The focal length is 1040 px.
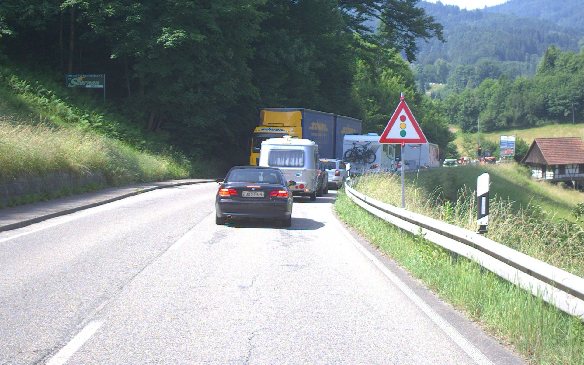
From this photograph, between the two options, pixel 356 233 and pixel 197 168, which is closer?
pixel 356 233

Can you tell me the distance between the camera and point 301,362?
25.9 feet

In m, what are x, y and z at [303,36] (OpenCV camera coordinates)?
(0.95, -10.23, 75.71)

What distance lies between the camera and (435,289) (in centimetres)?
1228

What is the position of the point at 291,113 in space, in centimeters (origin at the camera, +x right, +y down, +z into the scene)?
(9, -357, 5759)

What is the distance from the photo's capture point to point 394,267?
15.1m

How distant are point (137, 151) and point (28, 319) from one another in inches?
1578

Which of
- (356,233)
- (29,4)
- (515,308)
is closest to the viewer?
(515,308)

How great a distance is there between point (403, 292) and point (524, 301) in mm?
3522

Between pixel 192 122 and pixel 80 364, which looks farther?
pixel 192 122

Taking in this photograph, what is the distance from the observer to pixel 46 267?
14.4 meters

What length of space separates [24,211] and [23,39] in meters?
34.9

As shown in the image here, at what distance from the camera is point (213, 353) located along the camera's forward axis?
8079 mm

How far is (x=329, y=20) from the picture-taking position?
2655 inches

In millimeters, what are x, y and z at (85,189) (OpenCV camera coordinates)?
(-6926, 360, 35213)

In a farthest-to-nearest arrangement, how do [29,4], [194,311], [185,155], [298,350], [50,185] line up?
[185,155], [29,4], [50,185], [194,311], [298,350]

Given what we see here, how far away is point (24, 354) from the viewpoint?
8.10 metres

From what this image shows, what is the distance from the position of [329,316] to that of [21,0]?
152ft

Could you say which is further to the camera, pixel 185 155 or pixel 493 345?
pixel 185 155

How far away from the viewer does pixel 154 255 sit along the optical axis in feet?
53.6

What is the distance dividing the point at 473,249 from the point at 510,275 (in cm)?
176

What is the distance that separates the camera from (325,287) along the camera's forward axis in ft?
41.6

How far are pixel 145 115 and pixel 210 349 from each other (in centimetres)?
4852
